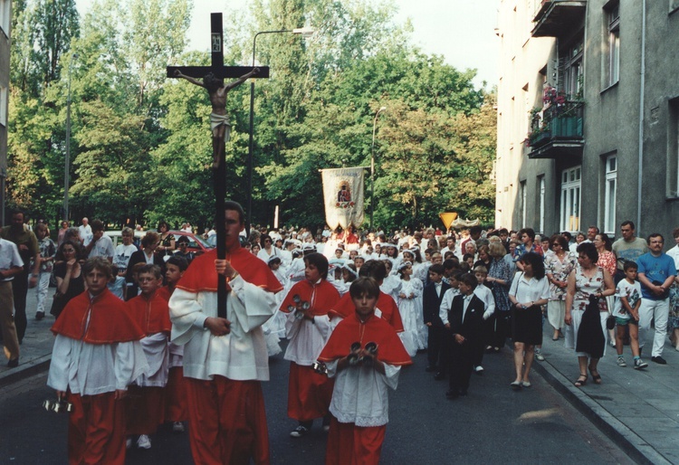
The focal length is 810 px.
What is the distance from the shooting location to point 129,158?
4362 cm

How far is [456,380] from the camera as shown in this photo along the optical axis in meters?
9.52

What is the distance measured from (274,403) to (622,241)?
25.7 ft

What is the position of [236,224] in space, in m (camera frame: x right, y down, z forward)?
(-0.70, -0.05, 5.52)

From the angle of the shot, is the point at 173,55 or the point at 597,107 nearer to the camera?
the point at 597,107

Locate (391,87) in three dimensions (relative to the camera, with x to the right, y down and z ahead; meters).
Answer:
(3.17, -8.86, 49.50)

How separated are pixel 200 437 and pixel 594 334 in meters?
5.92

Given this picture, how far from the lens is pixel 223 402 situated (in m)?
5.34

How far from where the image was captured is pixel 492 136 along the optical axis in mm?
45281

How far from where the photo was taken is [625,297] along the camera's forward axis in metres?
11.7

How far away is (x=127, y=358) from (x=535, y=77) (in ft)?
78.0

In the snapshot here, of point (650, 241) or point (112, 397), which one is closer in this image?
point (112, 397)

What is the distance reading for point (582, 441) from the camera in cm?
753

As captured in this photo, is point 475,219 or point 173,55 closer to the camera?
point 475,219

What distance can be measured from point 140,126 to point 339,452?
135ft

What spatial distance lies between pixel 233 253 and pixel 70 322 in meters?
1.25

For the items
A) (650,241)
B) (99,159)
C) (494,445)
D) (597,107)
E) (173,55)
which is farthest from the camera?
(173,55)

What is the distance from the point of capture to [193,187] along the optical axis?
48.9 m

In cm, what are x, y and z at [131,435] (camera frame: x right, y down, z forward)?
(-176, 172, 686)

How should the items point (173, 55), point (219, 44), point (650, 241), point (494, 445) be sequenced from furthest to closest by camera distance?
point (173, 55), point (650, 241), point (494, 445), point (219, 44)

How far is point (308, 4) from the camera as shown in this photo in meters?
56.5

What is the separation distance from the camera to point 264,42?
53656mm

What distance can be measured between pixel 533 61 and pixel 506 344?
15216 millimetres
